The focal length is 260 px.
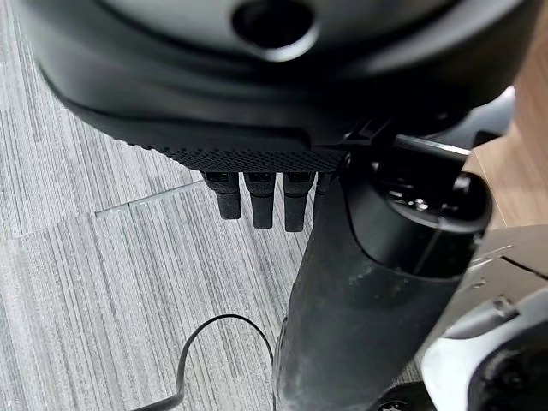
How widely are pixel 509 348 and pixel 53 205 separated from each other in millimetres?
831

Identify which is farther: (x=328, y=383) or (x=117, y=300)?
(x=117, y=300)

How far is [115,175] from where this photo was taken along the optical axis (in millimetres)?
630

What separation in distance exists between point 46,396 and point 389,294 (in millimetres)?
839

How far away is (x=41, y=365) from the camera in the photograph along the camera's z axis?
0.573 m

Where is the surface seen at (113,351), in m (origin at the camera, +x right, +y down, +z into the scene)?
(-0.383, 0.299, 0.576)

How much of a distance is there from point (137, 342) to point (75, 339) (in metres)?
0.141

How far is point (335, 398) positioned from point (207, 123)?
0.424 feet

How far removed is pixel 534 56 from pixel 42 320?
1.243 m

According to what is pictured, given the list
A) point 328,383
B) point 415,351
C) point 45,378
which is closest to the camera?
point 415,351

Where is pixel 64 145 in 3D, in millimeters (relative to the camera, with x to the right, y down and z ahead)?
(-550, -177, 643)

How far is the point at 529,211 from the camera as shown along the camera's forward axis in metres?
0.533

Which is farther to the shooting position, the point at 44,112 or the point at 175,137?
the point at 44,112

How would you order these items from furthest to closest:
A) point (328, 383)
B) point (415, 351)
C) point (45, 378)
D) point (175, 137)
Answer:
point (45, 378) → point (328, 383) → point (415, 351) → point (175, 137)

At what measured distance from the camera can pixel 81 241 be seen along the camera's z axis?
606 millimetres

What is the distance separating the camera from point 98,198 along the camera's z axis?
62.0 cm

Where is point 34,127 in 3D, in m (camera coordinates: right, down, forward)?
(-0.637, -0.226, 0.650)

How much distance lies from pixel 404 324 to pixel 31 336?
2.721 ft

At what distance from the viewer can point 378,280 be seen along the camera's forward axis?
0.213 feet

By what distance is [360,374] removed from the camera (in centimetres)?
10.5

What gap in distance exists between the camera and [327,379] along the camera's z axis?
11.2 centimetres

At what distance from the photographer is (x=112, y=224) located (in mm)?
610

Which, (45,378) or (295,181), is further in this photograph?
(45,378)
